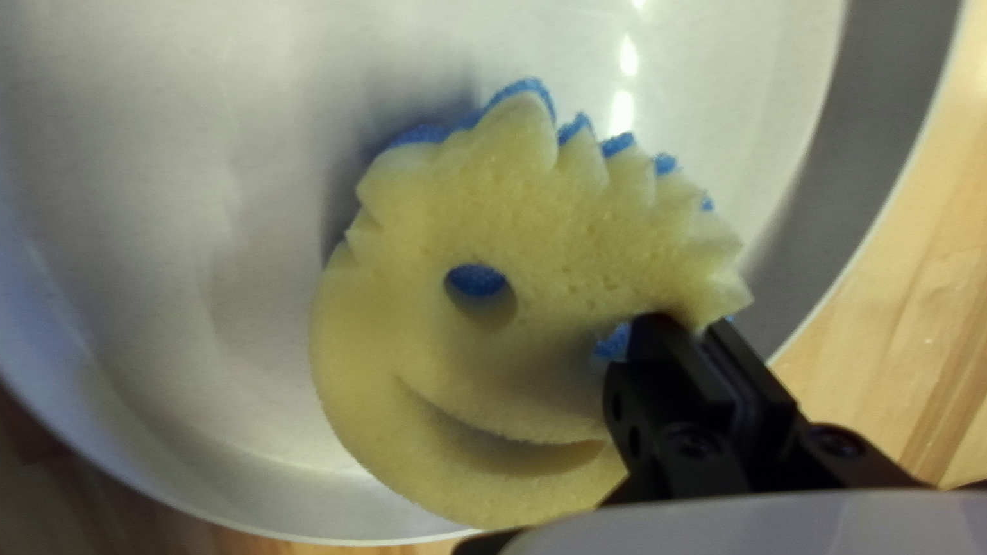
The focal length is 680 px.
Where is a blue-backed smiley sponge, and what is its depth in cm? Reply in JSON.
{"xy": [556, 230], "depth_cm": 13.8}
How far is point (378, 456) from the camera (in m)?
0.175
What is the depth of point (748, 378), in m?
0.122
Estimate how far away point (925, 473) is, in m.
0.335
